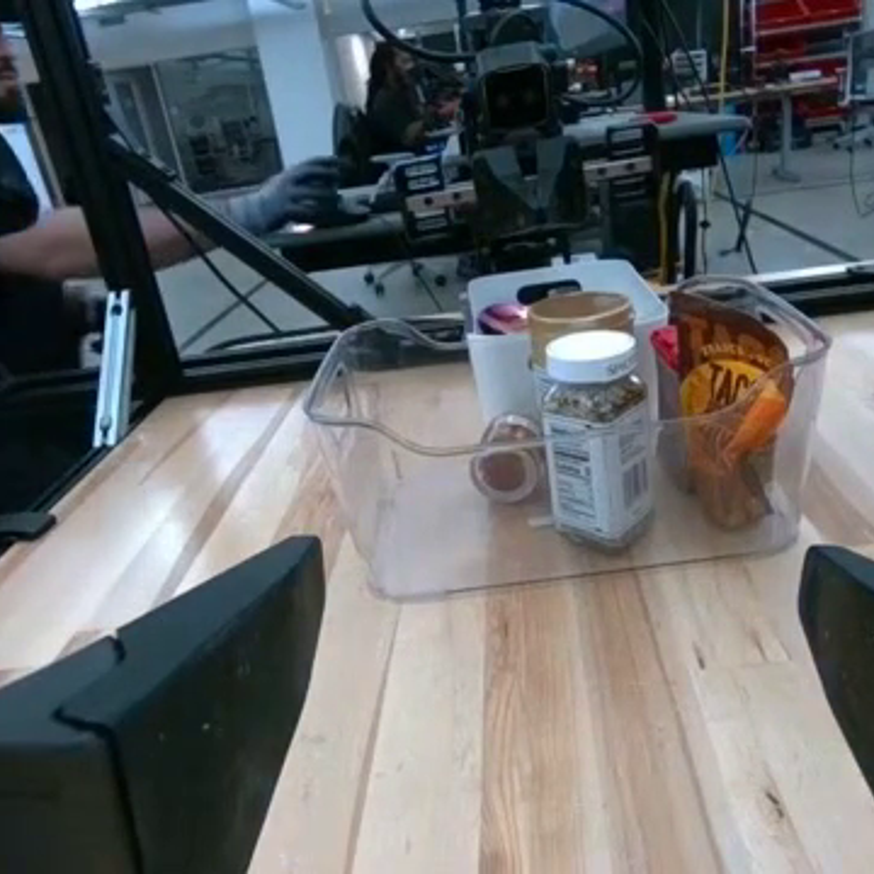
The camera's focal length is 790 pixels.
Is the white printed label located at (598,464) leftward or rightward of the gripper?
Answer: right
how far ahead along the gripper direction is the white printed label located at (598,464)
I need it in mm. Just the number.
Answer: 263
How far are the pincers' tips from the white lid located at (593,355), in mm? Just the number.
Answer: 279
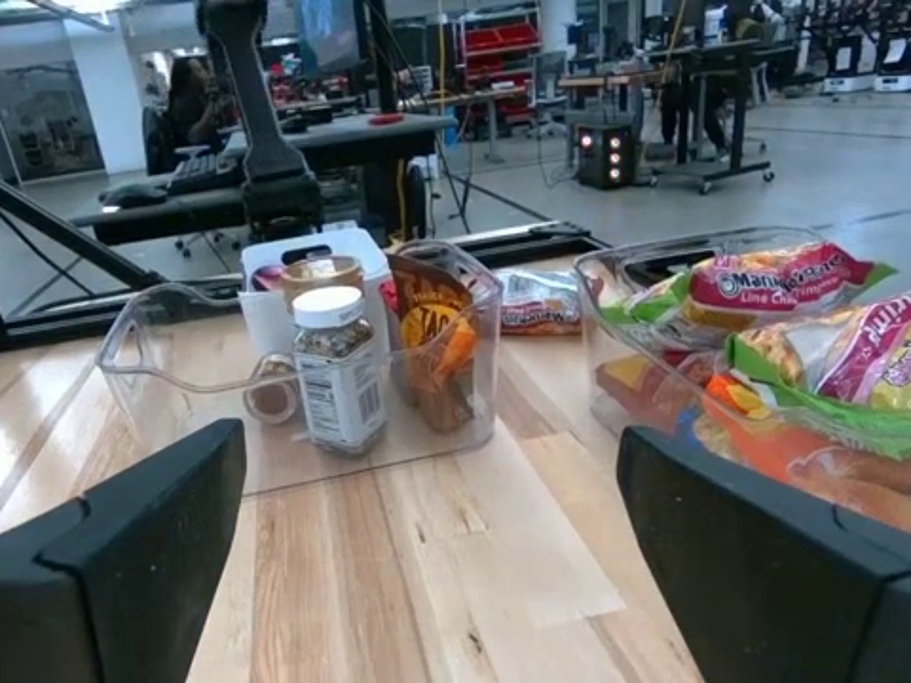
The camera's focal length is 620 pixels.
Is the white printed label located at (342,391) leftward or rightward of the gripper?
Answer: left
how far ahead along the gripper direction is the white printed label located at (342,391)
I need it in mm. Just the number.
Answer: 254
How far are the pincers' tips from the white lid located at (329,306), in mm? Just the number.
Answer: 282
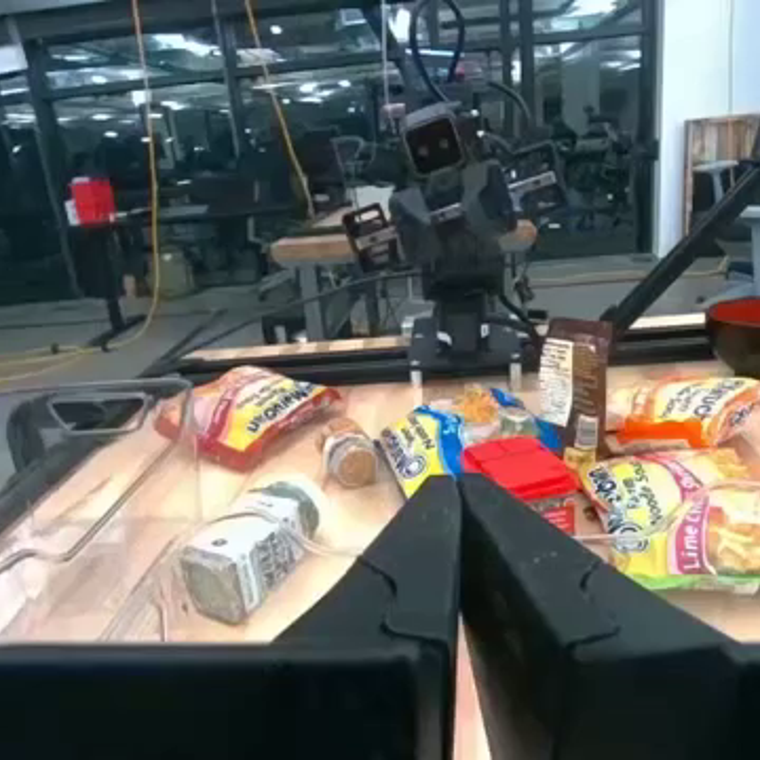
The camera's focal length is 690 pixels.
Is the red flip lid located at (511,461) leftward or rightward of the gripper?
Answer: right
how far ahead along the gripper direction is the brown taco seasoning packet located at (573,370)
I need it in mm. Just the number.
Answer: 412
